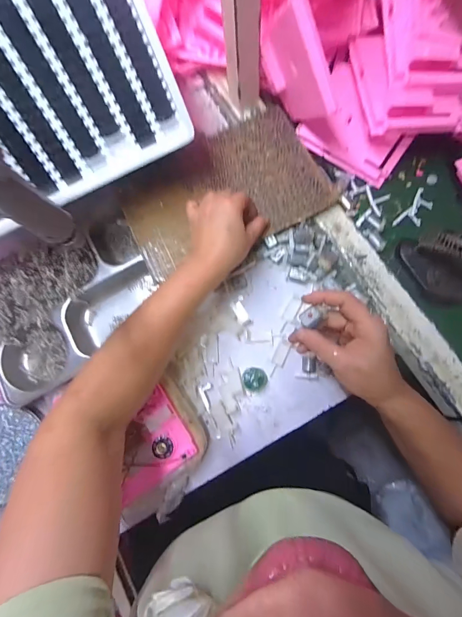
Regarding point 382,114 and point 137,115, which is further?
point 382,114

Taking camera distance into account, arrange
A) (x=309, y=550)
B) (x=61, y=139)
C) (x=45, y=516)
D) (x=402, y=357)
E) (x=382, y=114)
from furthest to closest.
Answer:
(x=402, y=357), (x=382, y=114), (x=61, y=139), (x=45, y=516), (x=309, y=550)

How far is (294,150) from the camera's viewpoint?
479mm

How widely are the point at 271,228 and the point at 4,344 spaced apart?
1.358ft

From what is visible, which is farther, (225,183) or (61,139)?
(225,183)

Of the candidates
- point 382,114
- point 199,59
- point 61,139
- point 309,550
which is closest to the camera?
point 309,550

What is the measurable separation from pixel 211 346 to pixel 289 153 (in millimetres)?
313

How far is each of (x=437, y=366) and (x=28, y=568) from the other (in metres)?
0.473

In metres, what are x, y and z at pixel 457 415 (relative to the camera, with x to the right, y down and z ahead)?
(0.297, 0.140, 0.415)

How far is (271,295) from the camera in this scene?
475 mm

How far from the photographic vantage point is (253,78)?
1.525 feet

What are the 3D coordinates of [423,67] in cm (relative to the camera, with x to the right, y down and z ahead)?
(23.5, -29.4, 38.7)

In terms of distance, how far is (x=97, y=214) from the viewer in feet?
1.619

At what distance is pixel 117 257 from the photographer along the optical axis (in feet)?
1.655

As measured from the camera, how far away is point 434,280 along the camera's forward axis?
1.459 ft

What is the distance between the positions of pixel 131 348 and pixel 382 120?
0.420m

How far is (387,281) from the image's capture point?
0.448 meters

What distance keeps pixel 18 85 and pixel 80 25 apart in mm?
88

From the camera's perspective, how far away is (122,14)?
1.057 ft

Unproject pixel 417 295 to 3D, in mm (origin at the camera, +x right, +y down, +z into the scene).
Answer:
(264, -18, 448)

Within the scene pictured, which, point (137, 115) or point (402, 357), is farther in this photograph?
point (402, 357)

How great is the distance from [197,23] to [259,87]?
0.455 feet

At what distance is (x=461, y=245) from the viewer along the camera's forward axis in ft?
1.193
